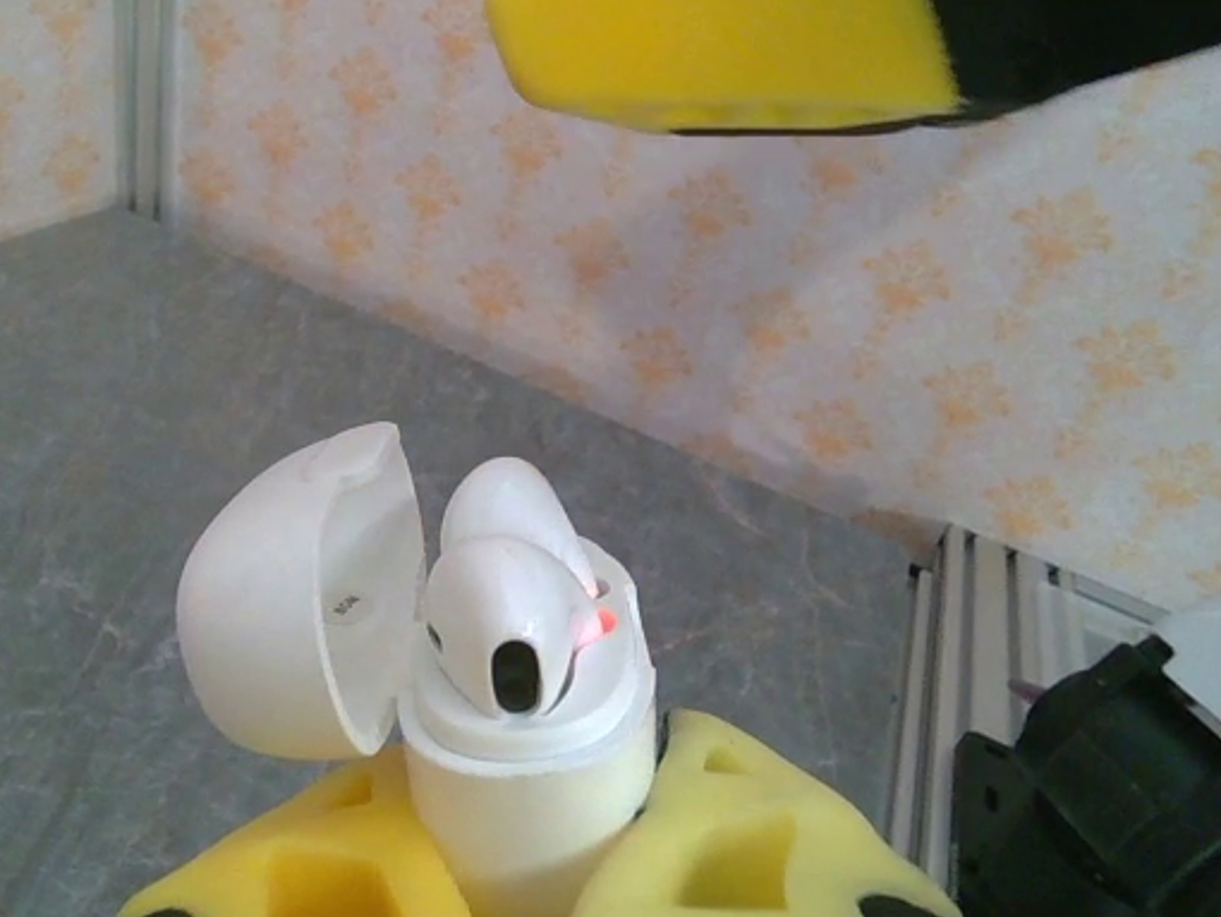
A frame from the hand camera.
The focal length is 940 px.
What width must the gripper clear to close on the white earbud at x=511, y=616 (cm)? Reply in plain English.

Roughly 1.3 cm.

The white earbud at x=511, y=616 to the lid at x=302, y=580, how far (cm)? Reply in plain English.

About 1.5 cm.

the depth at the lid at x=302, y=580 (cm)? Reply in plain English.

Roughly 6.8 cm from the viewpoint.

